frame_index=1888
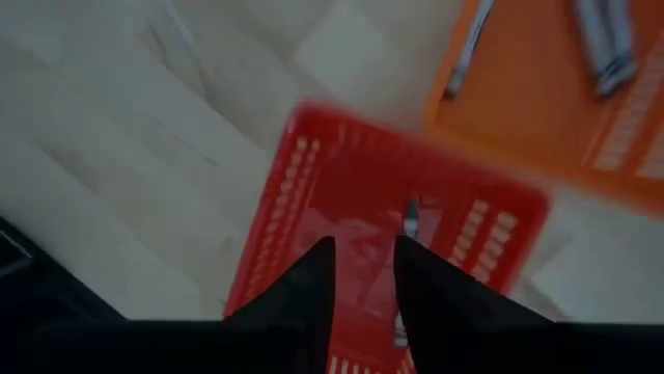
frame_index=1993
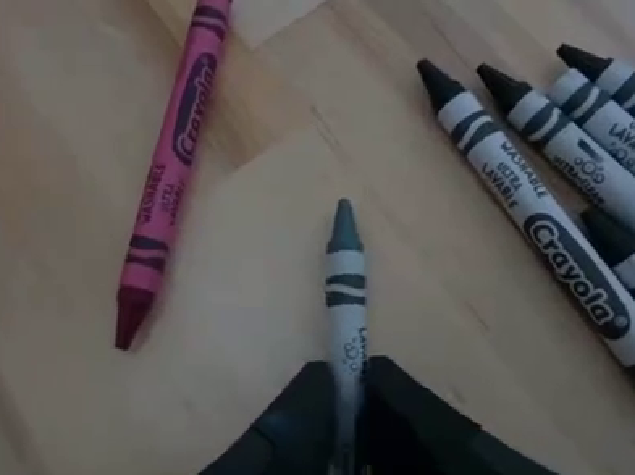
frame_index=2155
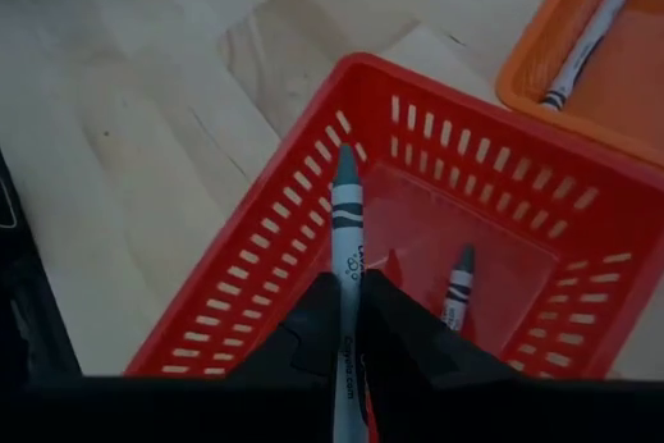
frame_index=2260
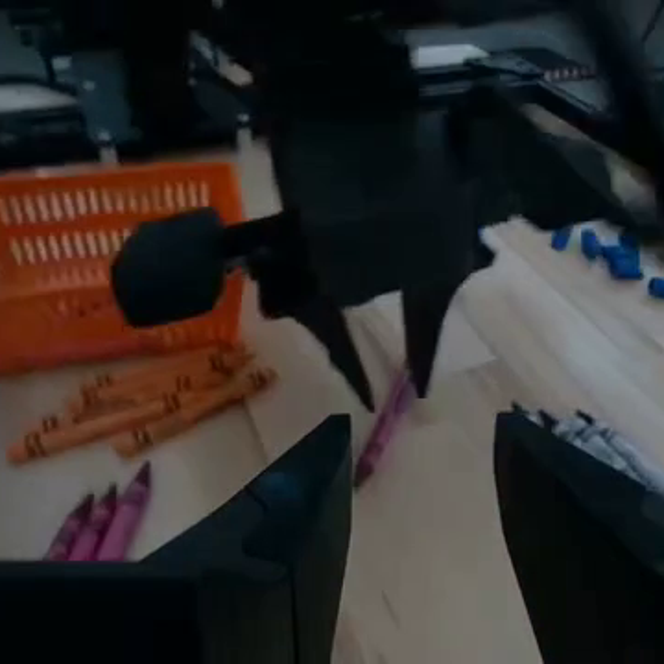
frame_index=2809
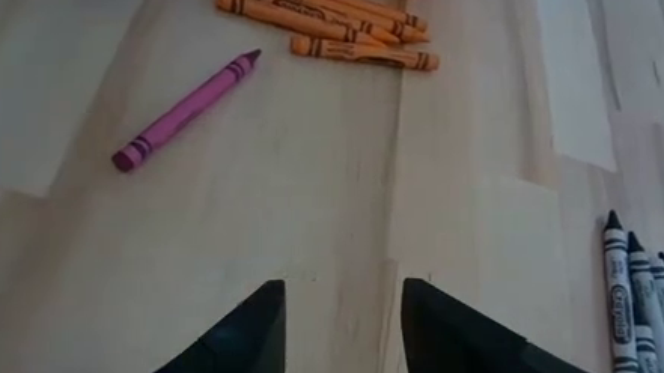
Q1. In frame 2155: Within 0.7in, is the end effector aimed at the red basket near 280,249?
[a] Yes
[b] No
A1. b

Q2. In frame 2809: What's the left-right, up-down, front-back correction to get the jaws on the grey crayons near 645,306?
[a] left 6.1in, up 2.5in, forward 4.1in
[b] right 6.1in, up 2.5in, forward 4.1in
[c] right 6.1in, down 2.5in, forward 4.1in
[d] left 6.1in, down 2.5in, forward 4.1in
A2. c

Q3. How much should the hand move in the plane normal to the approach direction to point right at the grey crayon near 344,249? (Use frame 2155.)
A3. left 0.1in, up 0.5in

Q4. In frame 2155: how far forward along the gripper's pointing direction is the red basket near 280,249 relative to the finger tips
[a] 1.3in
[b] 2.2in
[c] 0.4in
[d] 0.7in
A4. b

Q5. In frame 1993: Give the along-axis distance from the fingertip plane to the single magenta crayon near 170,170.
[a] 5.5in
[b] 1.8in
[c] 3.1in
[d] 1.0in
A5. d

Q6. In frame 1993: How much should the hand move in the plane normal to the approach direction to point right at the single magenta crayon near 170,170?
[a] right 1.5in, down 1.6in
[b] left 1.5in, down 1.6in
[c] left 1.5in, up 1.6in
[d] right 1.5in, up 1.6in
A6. c

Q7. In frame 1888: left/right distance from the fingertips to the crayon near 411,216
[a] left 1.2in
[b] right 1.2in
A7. b

